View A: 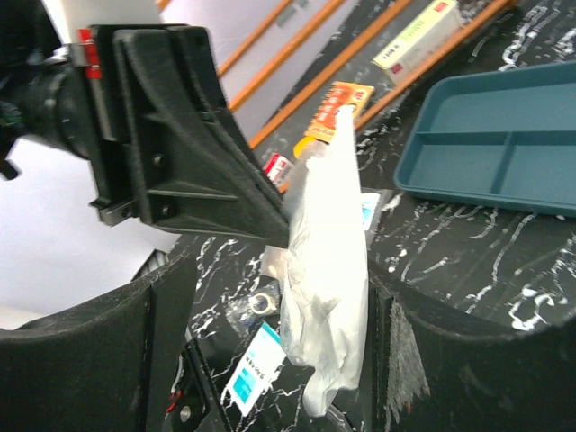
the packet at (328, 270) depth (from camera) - 0.132 m
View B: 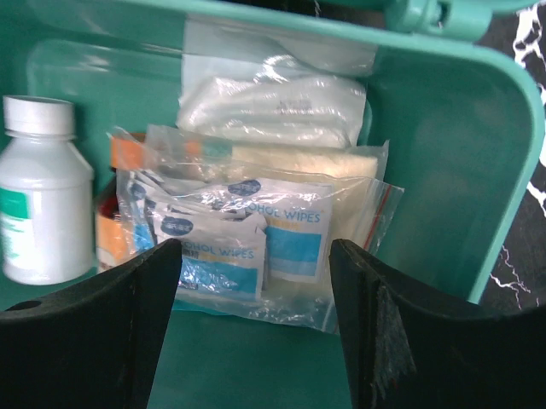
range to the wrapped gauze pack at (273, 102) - 0.171 m
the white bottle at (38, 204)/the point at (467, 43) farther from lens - The white bottle at (38, 204)
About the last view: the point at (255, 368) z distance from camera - 0.176 m
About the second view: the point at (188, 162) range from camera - 0.150 m
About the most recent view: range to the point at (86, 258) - 0.192 m
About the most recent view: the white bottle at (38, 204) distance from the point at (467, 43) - 0.191 m
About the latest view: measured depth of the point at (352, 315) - 0.112 m
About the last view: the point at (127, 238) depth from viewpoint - 0.168 m
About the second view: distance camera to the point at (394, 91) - 0.159 m
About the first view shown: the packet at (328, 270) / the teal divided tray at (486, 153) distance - 0.329 m
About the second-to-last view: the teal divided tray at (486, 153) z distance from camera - 0.378 m
